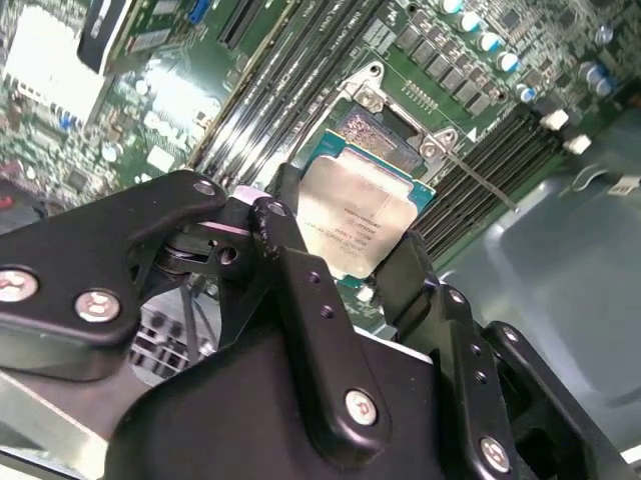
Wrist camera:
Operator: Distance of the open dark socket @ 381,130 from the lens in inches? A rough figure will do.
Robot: 9 inches
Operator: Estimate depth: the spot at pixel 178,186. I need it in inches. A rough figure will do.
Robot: 4 inches
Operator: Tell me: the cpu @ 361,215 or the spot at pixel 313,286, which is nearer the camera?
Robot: the spot at pixel 313,286
